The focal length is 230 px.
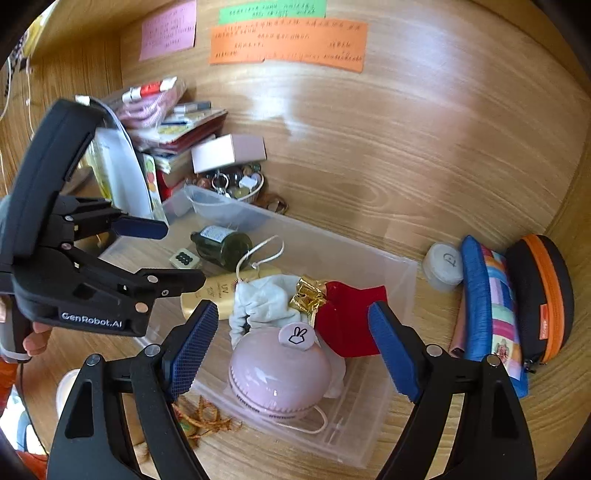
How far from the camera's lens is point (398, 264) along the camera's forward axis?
0.591 feet

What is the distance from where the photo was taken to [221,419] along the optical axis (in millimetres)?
142

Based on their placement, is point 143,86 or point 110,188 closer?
point 143,86

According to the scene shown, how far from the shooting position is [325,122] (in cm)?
24.3

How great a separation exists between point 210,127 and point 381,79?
0.744ft

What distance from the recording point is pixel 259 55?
20.8 cm

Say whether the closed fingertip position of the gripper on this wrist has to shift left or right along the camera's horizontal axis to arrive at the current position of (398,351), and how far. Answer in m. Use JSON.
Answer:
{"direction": "right", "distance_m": 0.041}

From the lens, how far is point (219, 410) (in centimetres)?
14.8

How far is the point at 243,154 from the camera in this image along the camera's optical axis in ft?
0.833

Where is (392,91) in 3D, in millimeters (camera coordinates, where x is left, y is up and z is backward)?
(-107, 165, -187)

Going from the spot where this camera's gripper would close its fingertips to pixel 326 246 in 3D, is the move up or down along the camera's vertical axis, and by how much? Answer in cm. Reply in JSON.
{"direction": "up", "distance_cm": 3.6}

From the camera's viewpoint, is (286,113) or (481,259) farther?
(286,113)

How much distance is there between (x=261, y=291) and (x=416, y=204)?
0.221m

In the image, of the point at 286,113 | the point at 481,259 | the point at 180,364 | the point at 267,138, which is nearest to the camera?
the point at 180,364

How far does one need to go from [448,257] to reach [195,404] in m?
0.332

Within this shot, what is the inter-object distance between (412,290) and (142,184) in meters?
0.335

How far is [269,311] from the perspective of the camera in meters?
0.160

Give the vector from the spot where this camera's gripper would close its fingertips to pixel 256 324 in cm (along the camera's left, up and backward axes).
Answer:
(2.7, -2.1, -3.0)

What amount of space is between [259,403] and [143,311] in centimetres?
7.9

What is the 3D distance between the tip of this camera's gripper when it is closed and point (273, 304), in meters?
0.037

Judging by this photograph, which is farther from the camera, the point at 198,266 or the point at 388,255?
the point at 198,266

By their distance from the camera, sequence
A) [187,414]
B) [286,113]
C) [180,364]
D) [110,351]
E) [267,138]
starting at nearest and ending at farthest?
1. [180,364]
2. [187,414]
3. [110,351]
4. [286,113]
5. [267,138]

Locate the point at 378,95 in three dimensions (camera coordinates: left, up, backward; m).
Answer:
(-0.094, 0.164, -0.196)

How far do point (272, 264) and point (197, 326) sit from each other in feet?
0.496

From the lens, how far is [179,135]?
0.712 feet

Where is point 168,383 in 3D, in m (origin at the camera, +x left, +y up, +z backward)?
(0.042, -0.047, -0.060)

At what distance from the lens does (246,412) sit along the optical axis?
10.0 cm
